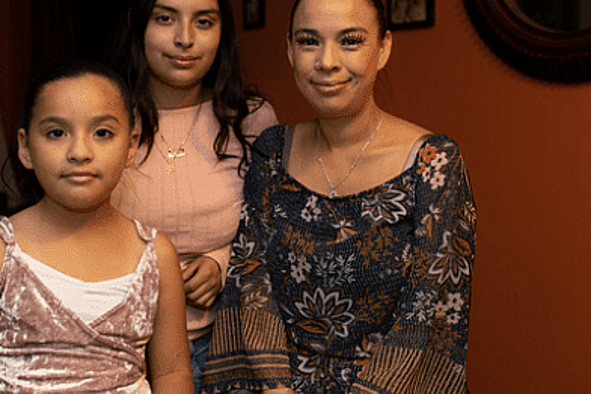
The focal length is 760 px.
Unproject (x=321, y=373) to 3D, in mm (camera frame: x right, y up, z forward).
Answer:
(50, -332, 1457)

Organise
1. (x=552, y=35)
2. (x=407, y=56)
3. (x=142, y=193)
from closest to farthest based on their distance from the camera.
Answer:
(x=142, y=193) → (x=552, y=35) → (x=407, y=56)

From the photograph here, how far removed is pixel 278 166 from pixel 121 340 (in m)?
0.49

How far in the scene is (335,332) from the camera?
1442 millimetres

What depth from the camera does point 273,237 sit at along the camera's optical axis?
5.01 feet

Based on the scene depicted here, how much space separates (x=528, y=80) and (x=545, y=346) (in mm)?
985

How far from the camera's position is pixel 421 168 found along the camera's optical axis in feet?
4.67

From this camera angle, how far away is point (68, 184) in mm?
1195

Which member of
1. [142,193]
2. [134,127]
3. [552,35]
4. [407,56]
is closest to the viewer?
[134,127]

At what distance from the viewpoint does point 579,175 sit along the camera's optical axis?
2689 mm

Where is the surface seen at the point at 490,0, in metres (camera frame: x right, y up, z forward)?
(0.74, 0.74, 2.84)

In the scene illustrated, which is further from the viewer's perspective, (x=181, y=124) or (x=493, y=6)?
(x=493, y=6)

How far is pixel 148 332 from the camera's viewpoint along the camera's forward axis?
1307 millimetres

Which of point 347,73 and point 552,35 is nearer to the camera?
point 347,73

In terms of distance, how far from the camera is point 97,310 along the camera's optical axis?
1.25 metres

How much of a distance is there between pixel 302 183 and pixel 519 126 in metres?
1.61

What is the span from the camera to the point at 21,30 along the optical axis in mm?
6381

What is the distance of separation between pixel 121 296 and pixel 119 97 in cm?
33

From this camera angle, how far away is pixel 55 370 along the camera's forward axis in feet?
3.98

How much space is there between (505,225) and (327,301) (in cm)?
169

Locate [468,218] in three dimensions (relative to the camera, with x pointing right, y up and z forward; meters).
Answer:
(0.33, -0.04, 1.43)

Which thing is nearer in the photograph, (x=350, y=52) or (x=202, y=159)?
(x=350, y=52)

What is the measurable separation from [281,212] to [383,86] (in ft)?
6.21
